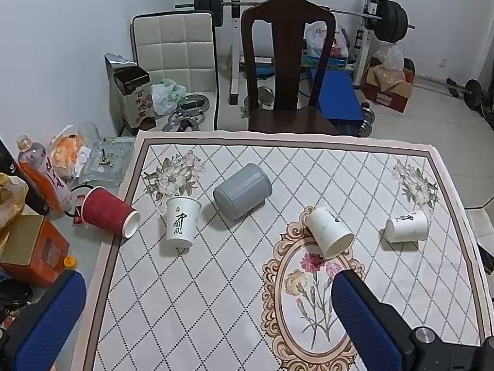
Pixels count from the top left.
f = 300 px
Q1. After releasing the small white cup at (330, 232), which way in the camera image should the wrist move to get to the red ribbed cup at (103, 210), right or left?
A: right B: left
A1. B

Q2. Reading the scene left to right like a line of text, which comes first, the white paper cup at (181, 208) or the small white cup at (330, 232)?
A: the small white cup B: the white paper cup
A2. B

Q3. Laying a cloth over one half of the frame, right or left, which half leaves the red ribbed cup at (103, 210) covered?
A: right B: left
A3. B

